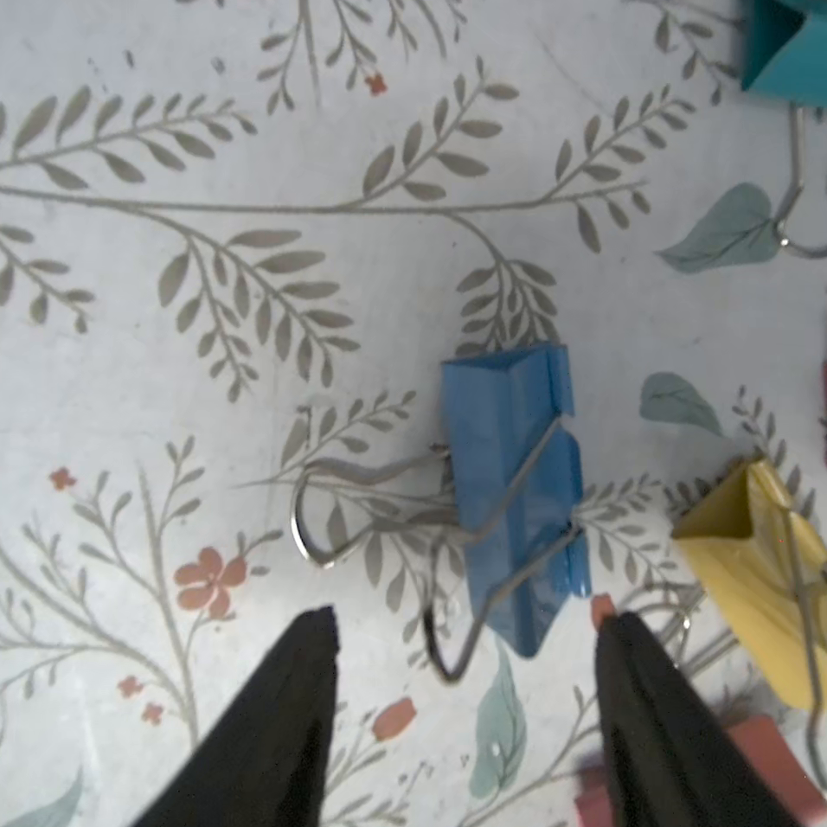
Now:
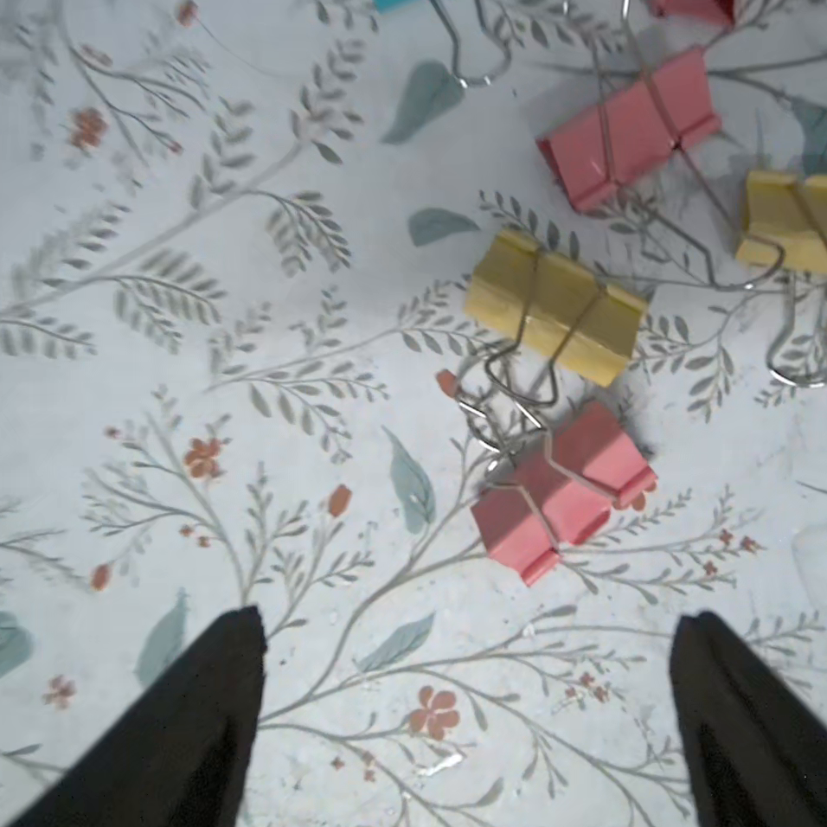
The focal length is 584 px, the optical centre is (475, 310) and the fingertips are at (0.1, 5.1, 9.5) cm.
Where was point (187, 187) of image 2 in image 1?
[367, 153]
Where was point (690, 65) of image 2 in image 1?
out of view
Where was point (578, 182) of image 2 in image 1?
out of view
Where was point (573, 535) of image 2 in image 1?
out of view
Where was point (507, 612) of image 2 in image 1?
out of view
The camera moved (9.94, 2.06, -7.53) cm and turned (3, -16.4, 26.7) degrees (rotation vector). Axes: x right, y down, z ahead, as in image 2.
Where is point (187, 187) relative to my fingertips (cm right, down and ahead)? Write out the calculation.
In image 1: (367, 153)
Lens distortion: small
Without the rotation = (367, 153) rotated by (-3, 16.4, -26.7) degrees = (480, 213)
Shift in x = 480 − 187 = 293 px
Pixels from centre = 480 − 475 = 5 px
Depth = (focal length × move right − pixels from centre × move ahead) ÷ shift = (584 × 9.94 − 5 × (-7.53)) ÷ 293 = (5804.96 − (-37.65)) ÷ 293 = 5842.61 ÷ 293 = 19.9 cm
Right of the camera ≈ -9.8 cm
Down from the camera ≈ -3.9 cm
From the fingertips = (right, down, depth) − fingertips = (-9.8, -3.9, 19.9) − (0.1, 5.1, 9.5) = (-9.9, -9.0, 10.4) cm
Between the fingers? no
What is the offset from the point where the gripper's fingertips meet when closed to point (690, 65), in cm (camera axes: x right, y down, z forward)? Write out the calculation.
In image 1: out of view, so can't triangulate
Depth ≈ 17.0 cm
Right of the camera ≈ 6.3 cm
Down from the camera ≈ -6.7 cm
From the fingertips = (right, down, depth) − fingertips = (6.3, -6.7, 17.0) − (0.1, 5.1, 9.5) = (6.2, -11.8, 7.5) cm
Between the fingers? no
